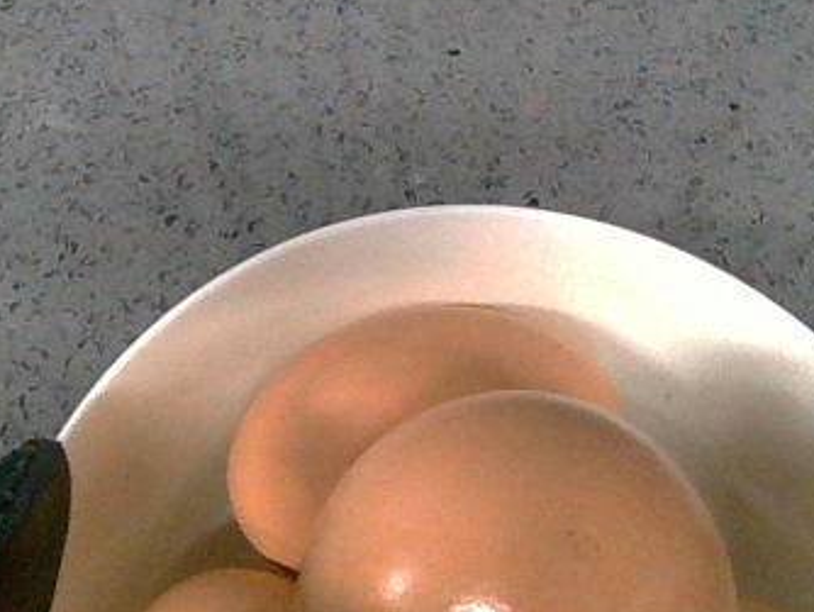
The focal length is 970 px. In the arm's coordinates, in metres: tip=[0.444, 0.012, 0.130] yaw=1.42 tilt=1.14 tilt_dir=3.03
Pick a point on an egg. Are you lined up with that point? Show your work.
Egg: pixel (517, 598)
Where the gripper would land, going straight down: (440, 473)
Error right in the image ≈ 0.006 m
Error up in the image ≈ -0.015 m
Image right, in the arm's axes = (cos(yaw), sin(yaw)) = (cos(1.42), sin(1.42)) = (0.150, 0.989)
Image up, in the arm's axes = (-sin(yaw), cos(yaw)) = (-0.989, 0.150)
Move = error right × image right + error up × image up = 0.006 × (0.150, 0.989) + (-0.015) × (-0.989, 0.150) = (0.016, 0.004) m
Target = tip + move = (0.444, 0.012) + (0.016, 0.004) = (0.460, 0.016) m
Length of the move = √(0.016² + 0.004²) = 0.016 m
Lined up (within 0.02 m)? 0.016 < 0.02, so yes
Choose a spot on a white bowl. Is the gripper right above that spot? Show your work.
White bowl: pixel (761, 413)
Where the gripper would land, going straight down: (440, 473)
Error right in the image ≈ 0.044 m
Error up in the image ≈ 0.019 m
Image right, in the arm's axes = (cos(yaw), sin(yaw)) = (cos(1.42), sin(1.42)) = (0.150, 0.989)
Image up, in the arm's axes = (-sin(yaw), cos(yaw)) = (-0.989, 0.150)
Move = error right × image right + error up × image up = 0.044 × (0.150, 0.989) + 0.019 × (-0.989, 0.150) = (-0.012, 0.046) m
Target = tip + move = (0.444, 0.012) + (-0.012, 0.046) = (0.432, 0.058) m
Length of the move = √((-0.012)² + 0.046²) = 0.048 m
Lined up (within 0.02 m)? 0.048 ≥ 0.02, so no
